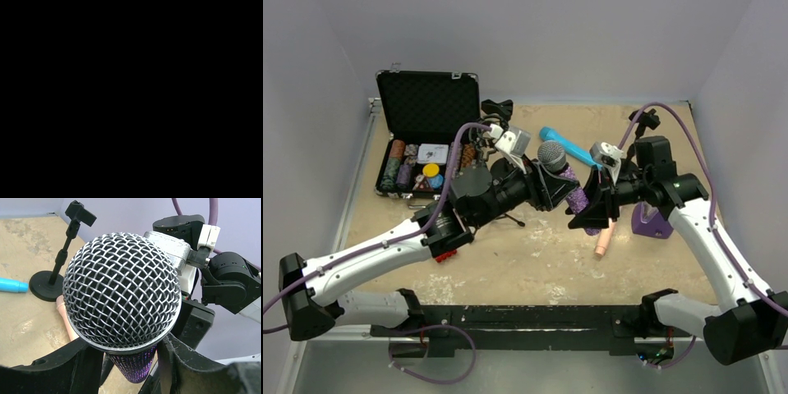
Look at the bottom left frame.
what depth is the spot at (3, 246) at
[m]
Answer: 0.558m
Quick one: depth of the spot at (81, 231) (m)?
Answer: 0.808m
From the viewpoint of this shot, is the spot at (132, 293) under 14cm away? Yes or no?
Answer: yes
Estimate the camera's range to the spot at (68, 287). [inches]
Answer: 3.1in
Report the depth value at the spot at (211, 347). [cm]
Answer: 70.6cm
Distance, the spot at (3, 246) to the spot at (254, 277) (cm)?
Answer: 65.3cm
